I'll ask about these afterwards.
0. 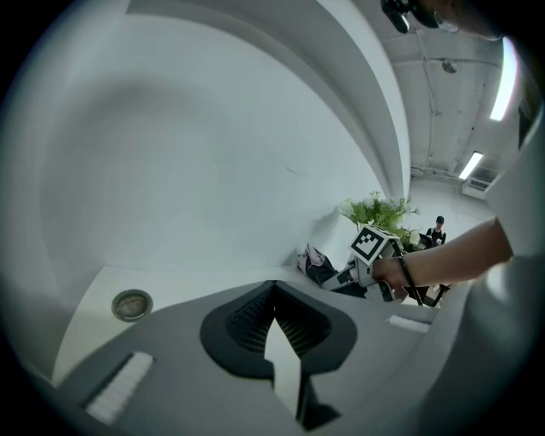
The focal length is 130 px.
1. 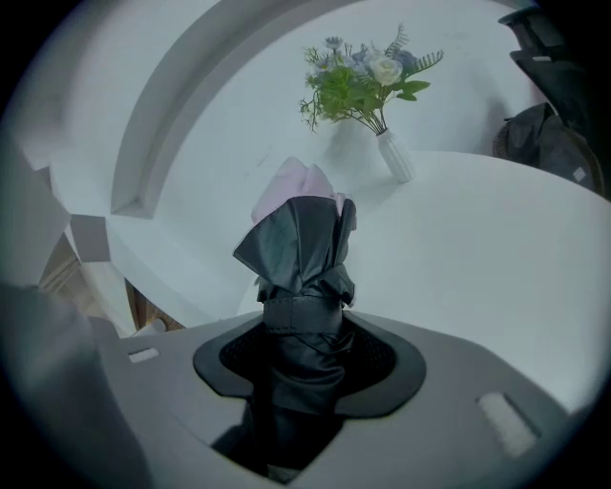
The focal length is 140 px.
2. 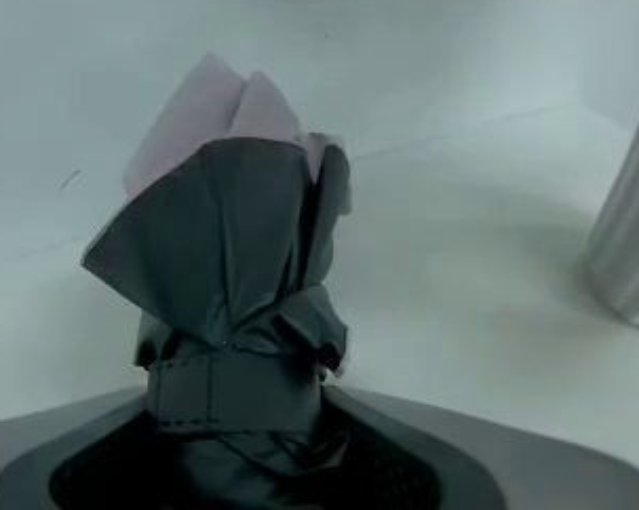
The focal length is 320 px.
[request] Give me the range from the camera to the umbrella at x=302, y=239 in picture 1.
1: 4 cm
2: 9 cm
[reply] 2
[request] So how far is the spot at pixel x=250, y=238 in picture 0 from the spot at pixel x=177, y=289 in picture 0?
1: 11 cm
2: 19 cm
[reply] 2
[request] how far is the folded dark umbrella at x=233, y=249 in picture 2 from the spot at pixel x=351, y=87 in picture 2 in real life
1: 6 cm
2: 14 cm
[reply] 2
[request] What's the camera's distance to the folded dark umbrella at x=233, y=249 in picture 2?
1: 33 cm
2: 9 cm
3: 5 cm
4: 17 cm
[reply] 2
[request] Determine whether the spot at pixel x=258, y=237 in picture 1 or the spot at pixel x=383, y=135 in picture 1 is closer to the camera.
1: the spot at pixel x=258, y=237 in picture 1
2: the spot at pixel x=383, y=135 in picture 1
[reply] 1
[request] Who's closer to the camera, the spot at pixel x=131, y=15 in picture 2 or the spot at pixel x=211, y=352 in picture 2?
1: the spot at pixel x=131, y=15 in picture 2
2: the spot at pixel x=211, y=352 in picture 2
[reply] 2
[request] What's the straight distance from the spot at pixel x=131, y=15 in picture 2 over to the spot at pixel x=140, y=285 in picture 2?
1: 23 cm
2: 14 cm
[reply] 2
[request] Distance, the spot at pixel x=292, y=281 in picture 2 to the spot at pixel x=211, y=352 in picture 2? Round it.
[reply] 3 cm
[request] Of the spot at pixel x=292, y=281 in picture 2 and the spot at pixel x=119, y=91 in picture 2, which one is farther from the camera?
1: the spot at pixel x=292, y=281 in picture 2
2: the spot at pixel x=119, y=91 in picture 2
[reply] 2
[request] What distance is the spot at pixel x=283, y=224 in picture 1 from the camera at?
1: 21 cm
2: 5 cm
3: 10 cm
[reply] 3
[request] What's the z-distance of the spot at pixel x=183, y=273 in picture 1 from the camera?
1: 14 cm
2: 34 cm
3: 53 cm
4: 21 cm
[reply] 3
